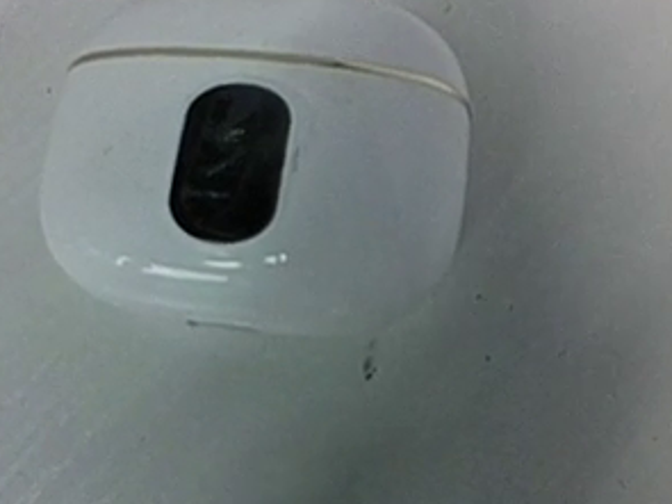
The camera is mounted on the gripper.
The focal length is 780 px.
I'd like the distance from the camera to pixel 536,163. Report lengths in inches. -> Pixel 536,163 sits about 4.4 inches away.
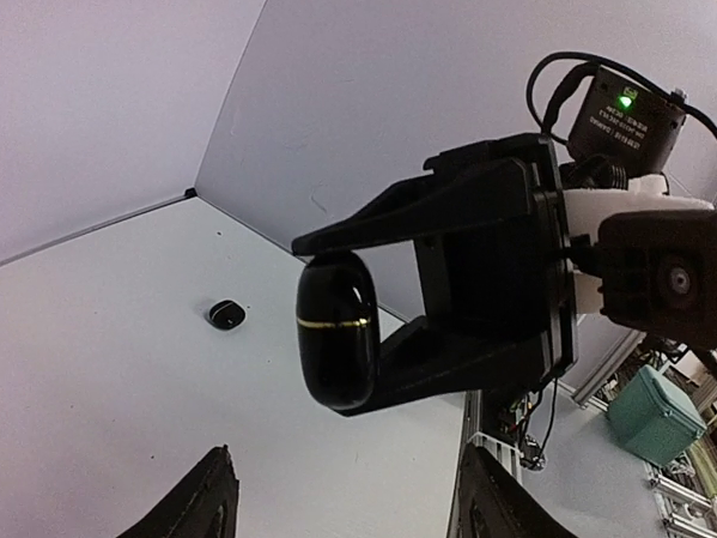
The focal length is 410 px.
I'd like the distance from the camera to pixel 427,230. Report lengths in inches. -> Pixel 427,230 sits about 5.1 inches away.
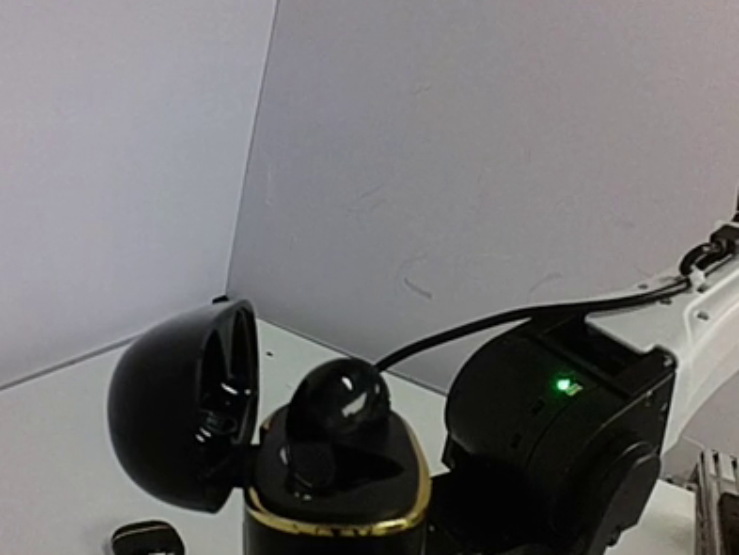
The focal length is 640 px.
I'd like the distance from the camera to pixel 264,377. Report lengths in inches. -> Pixel 264,377 sits about 30.4 inches away.
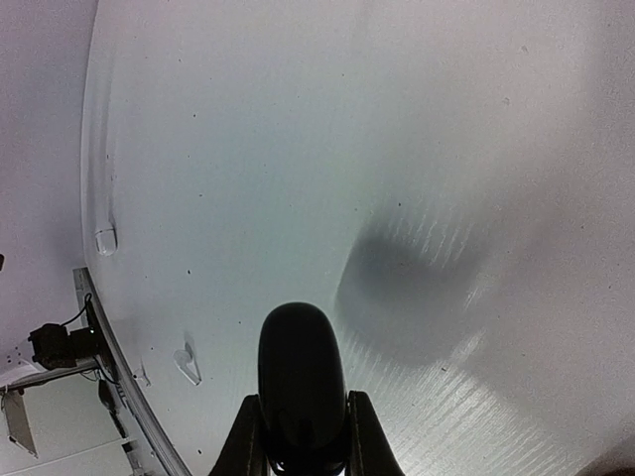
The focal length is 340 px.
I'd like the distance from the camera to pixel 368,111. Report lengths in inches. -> Pixel 368,111 sits about 4.3 inches away.
